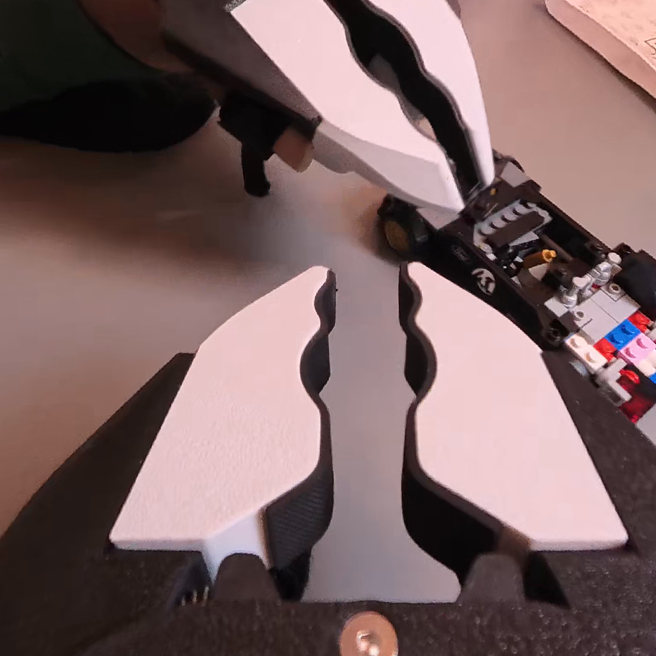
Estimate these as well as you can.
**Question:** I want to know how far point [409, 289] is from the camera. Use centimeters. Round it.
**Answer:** About 12 centimeters

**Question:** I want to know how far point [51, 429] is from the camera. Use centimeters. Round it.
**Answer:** About 20 centimeters

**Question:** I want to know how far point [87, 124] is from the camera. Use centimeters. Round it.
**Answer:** About 27 centimeters

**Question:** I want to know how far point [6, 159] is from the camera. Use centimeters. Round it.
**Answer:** About 28 centimeters

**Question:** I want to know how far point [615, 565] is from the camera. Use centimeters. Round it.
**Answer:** About 6 centimeters

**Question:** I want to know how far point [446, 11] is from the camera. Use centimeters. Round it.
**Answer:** About 15 centimeters

